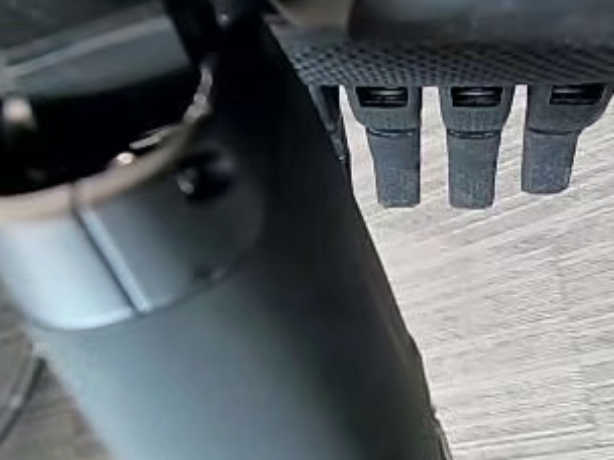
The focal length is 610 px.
> What's the camera's distance to point <580, 190>?
65.6 centimeters or so.
> From the camera's point of view, is point <336, 126> more than 9 centimeters away? Reply YES or NO.
YES
> For the log: distance between point <336, 126> and point <229, 235>?
~9.8 centimeters
> depth of point <271, 21>
It's about 6.7 centimeters away.
> Estimate the camera's range to point <229, 235>.
5.0 centimeters or so.
